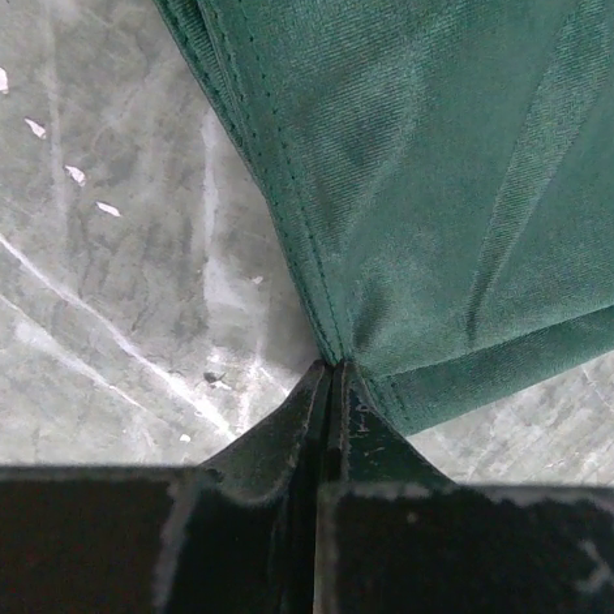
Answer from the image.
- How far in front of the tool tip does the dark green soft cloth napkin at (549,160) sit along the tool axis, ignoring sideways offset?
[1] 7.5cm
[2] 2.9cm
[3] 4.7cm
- 2
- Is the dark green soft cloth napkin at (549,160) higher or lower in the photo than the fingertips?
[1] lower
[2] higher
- 2
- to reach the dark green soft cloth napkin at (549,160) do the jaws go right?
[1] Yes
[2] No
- 1
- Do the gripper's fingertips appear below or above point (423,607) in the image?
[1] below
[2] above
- 2
